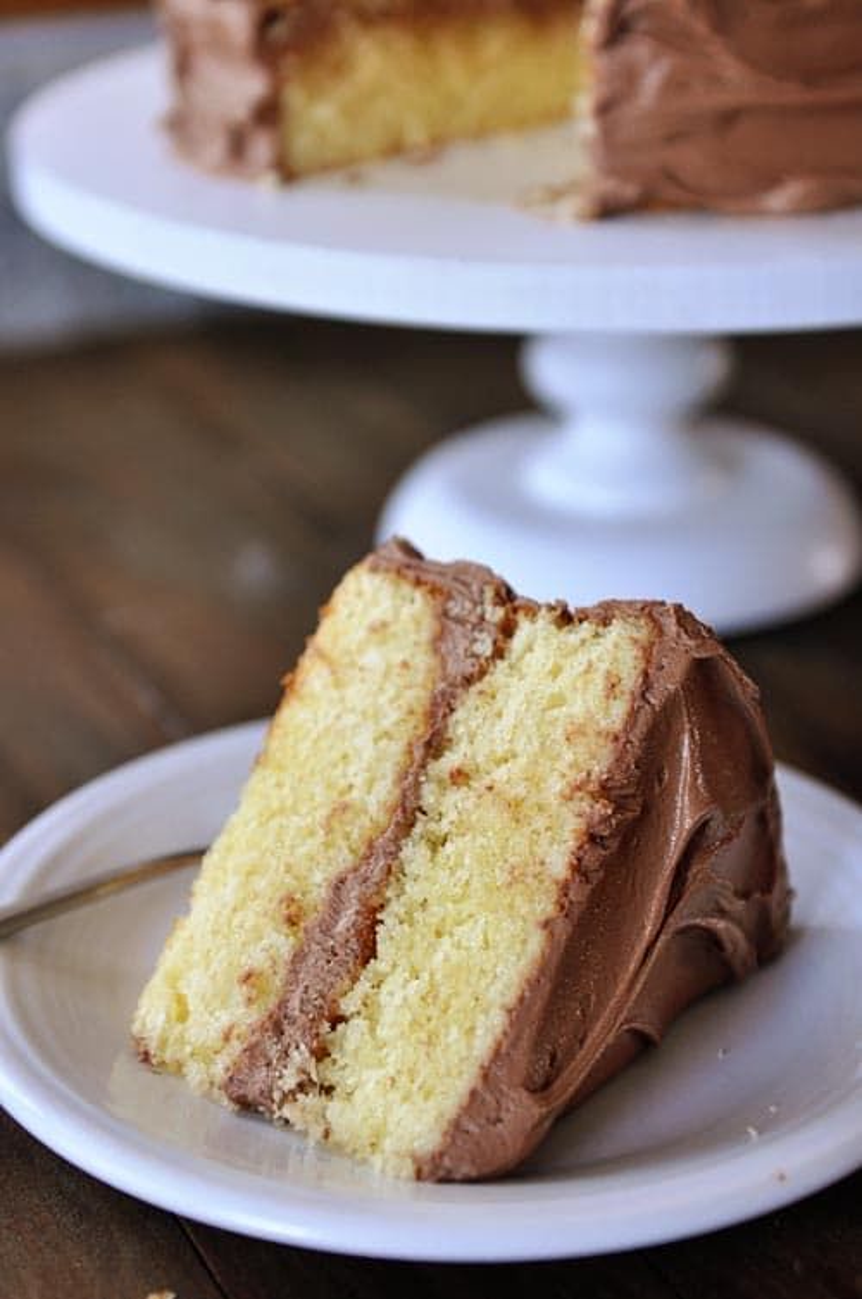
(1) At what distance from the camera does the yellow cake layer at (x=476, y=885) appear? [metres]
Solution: 0.533
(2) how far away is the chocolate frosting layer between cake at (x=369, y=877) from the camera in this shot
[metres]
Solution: 0.546
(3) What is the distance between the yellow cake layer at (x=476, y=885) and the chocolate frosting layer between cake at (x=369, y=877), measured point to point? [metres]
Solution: 0.023
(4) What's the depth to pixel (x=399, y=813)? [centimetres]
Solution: 54.9
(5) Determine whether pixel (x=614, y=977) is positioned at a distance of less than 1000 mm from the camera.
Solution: yep
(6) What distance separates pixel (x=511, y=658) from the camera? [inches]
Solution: 21.7
